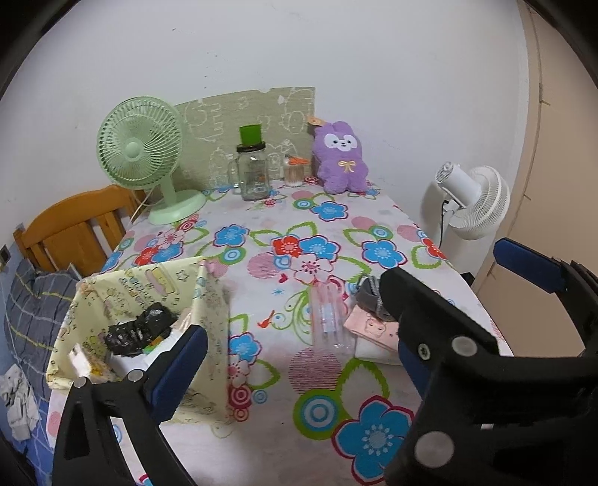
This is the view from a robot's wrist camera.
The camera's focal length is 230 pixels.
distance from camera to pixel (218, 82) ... 45.5 centimeters
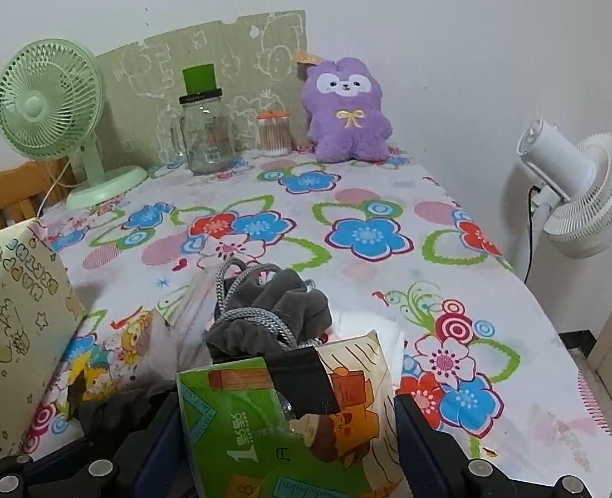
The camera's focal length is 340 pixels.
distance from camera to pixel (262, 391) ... 9.9 centimeters
